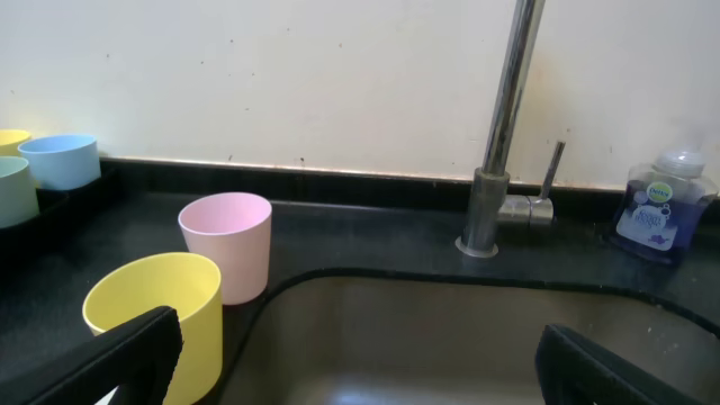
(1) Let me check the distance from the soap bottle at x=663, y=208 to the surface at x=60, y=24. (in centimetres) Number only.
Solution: 73.0
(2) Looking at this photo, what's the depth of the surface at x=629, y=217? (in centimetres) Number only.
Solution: 42.9
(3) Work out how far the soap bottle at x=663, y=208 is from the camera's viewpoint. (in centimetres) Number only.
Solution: 40.0
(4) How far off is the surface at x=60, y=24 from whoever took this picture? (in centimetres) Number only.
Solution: 44.2
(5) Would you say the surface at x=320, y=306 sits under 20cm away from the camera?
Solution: No
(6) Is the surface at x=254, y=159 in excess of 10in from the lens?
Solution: Yes
